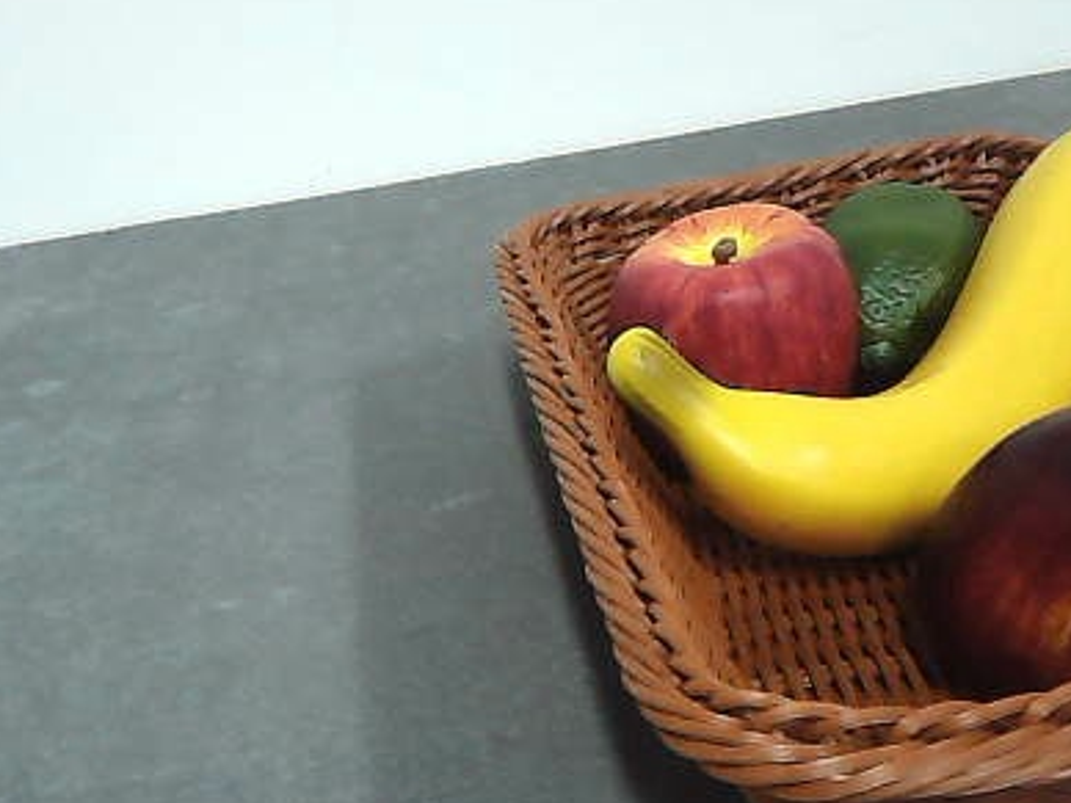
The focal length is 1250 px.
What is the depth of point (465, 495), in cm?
40.7
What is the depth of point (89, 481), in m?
0.45
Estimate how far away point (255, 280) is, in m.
0.61
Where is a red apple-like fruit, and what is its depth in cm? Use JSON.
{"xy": [746, 285], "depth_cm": 33.1}
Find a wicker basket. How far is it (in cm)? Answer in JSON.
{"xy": [771, 666], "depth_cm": 29.9}
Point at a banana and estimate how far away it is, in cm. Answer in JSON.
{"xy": [807, 473], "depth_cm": 29.8}
